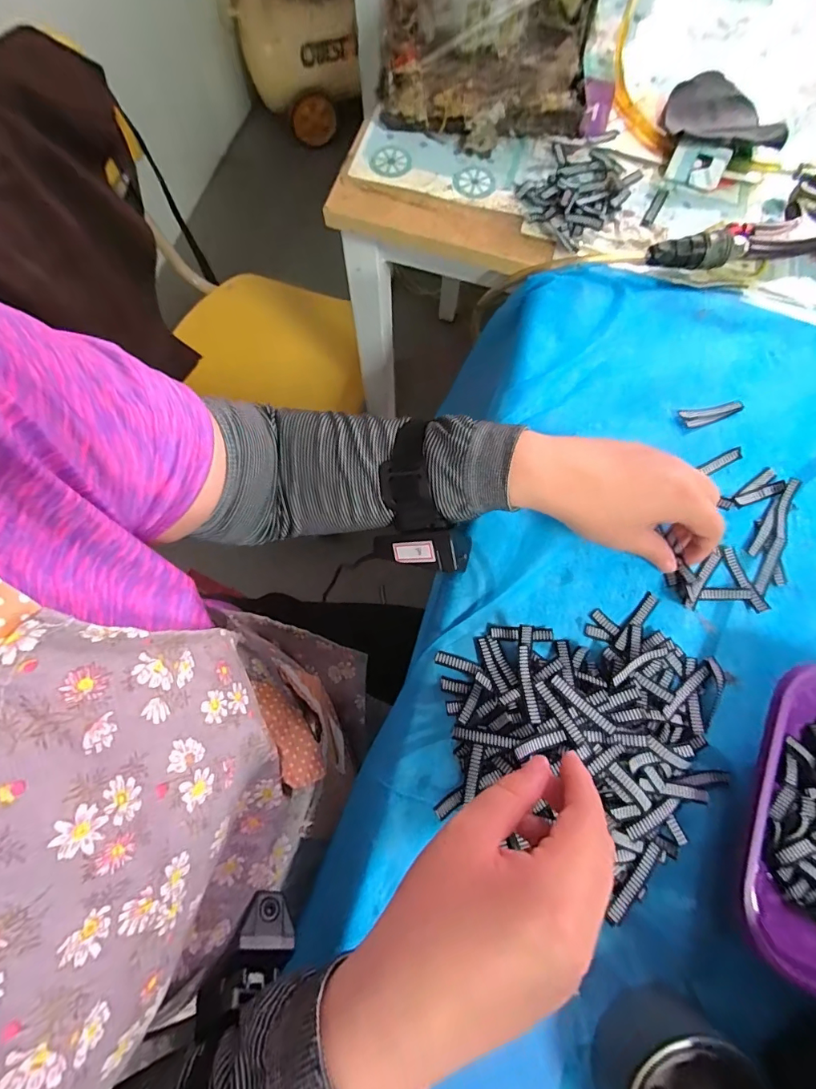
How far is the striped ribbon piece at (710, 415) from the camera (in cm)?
37.7
